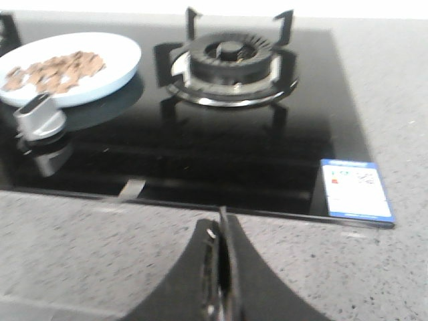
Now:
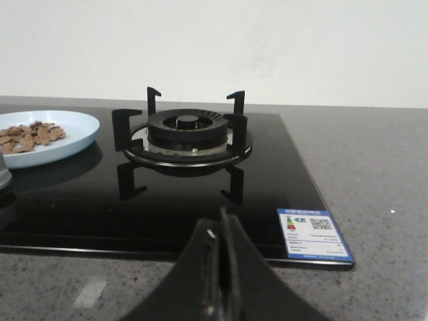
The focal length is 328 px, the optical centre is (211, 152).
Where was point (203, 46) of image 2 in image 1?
out of view
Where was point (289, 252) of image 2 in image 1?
[330, 209]
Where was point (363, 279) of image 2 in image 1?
[402, 238]
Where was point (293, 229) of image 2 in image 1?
[336, 183]
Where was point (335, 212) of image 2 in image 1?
[381, 162]
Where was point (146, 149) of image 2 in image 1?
[187, 83]
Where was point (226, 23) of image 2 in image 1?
out of view
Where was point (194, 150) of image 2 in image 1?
[237, 84]
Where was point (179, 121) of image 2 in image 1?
[221, 52]
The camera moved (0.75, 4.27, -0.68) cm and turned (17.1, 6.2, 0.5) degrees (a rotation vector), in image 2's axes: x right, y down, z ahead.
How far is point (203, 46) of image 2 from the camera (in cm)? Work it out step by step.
Same point in image 1: out of view, so can't triangulate
Depth ≈ 67.5 cm
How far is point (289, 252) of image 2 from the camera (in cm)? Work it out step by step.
Same point in image 1: (330, 209)
Lens distortion: small
Without the rotation = (330, 209) rotated by (-17.1, -6.2, -0.5) degrees = (302, 314)
Disparity in y = 314 − 252 = 62 px
Pixels from centre = 314 − 152 = 162 px
Depth = (focal length × move down − pixels from centre × move ahead) ÷ disparity = (328 × 4.27 − 162 × (-0.68)) ÷ 62 = (1400.56 − (-110.16)) ÷ 62 = 1510.72 ÷ 62 = 24.4 cm
